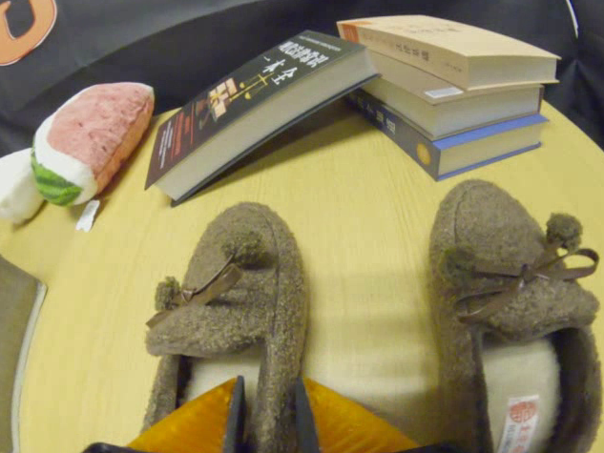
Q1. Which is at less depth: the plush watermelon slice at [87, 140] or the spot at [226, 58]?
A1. the plush watermelon slice at [87, 140]

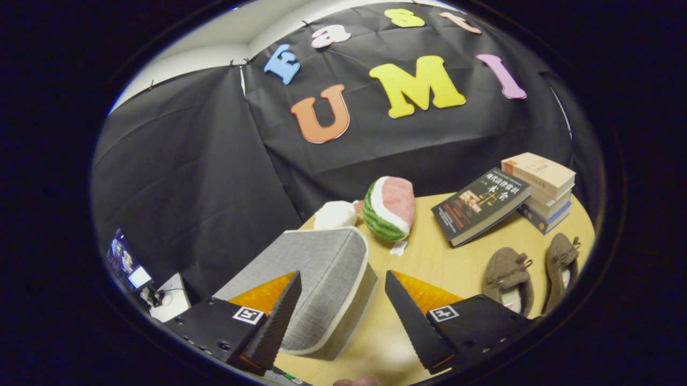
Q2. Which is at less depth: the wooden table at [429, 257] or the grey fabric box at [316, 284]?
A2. the grey fabric box

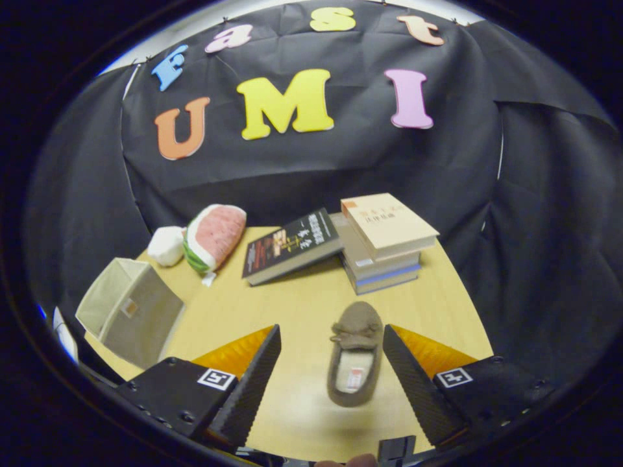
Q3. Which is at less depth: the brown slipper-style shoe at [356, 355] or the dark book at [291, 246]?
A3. the brown slipper-style shoe

